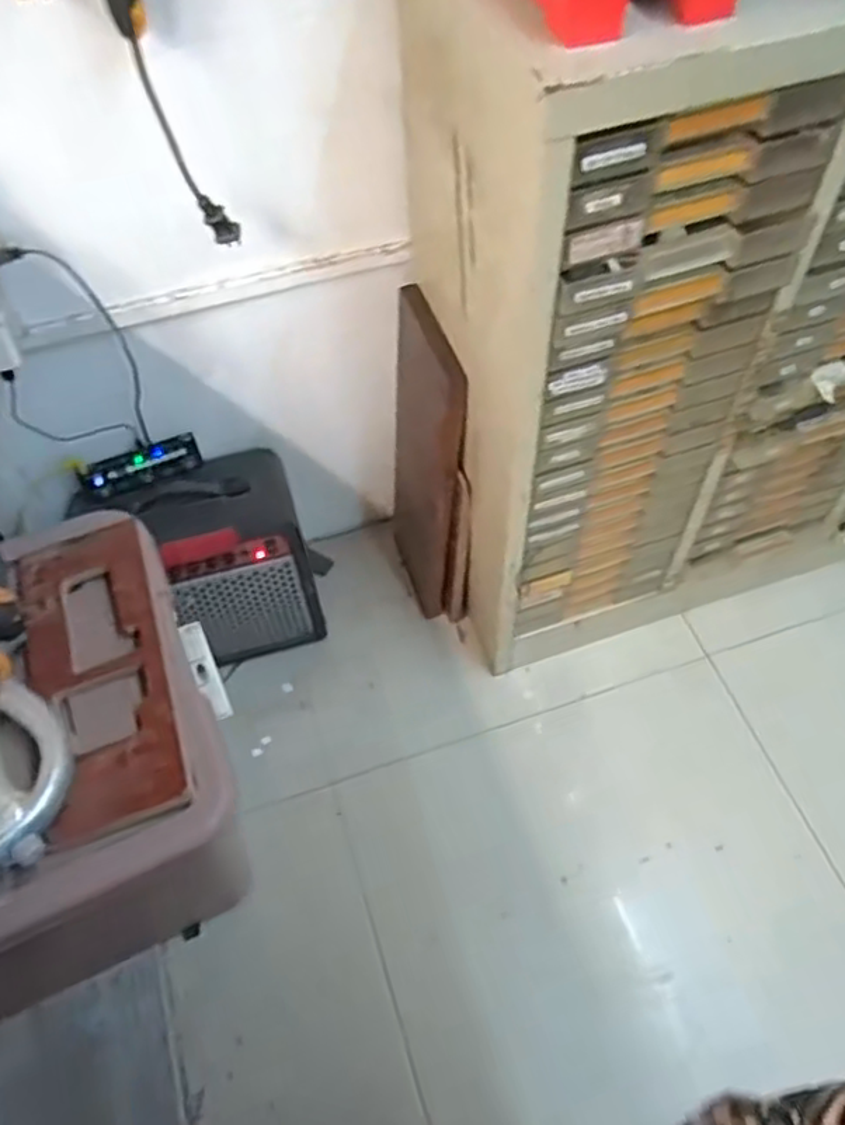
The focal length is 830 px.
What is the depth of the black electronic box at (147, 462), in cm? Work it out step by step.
Opposite edges: (79, 485), (199, 450)
Real span ~ 17.1 cm
Span in the image = sqrt((199 - 79)**2 + (485 - 450)**2) = 125 px
Distance from the camera = focal length * real span / span in the image = 830 * 17.1 / 125 = 113.5 cm
